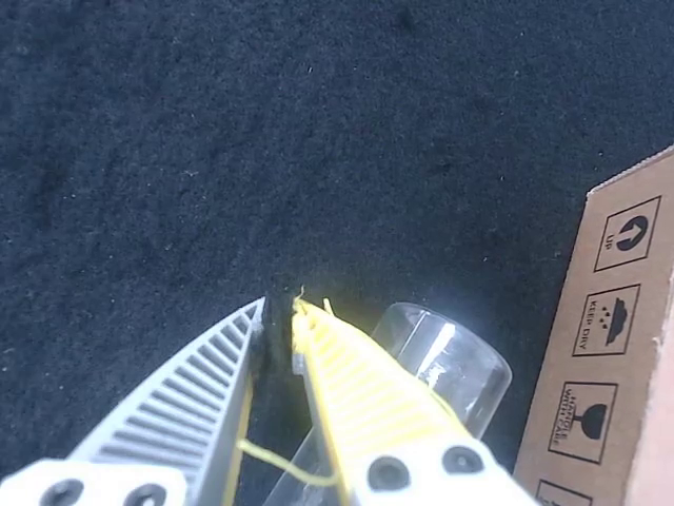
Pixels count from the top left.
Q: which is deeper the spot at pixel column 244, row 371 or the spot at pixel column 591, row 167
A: the spot at pixel column 591, row 167
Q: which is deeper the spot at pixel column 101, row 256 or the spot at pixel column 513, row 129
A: the spot at pixel column 513, row 129
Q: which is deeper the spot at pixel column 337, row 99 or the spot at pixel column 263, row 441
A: the spot at pixel column 337, row 99
